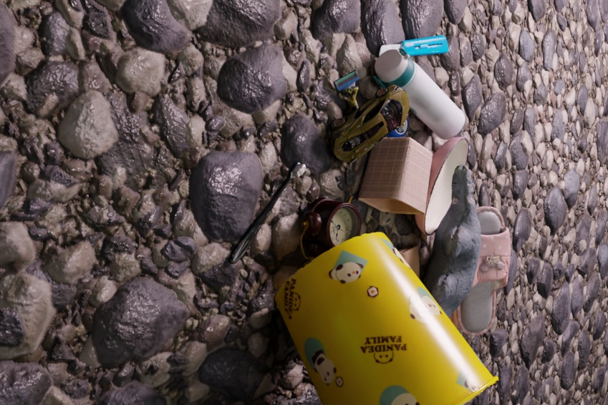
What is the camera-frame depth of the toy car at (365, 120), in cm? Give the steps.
Opposite edges: (331, 151), (408, 97)
Actual span across the line of sight ~ 14.9 cm
Span in pixels = sqrt((408 - 331)**2 + (151 - 97)**2) = 94 px
Focal length ~ 660 px
Distance from the camera = focal length * actual span / span in pixels = 660 * 14.9 / 94 = 104.6 cm
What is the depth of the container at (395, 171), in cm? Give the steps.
Opposite edges: (395, 138), (395, 213)
Actual span across the line of sight ~ 12.7 cm
Span in pixels = 213 - 138 = 75 px
Distance from the camera = focal length * actual span / span in pixels = 660 * 12.7 / 75 = 111.8 cm
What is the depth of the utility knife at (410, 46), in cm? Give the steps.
Opposite edges: (379, 53), (448, 43)
Actual span across the line of sight ~ 12.4 cm
Span in pixels = sqrt((448 - 379)**2 + (53 - 43)**2) = 70 px
Distance from the camera = focal length * actual span / span in pixels = 660 * 12.4 / 70 = 116.9 cm
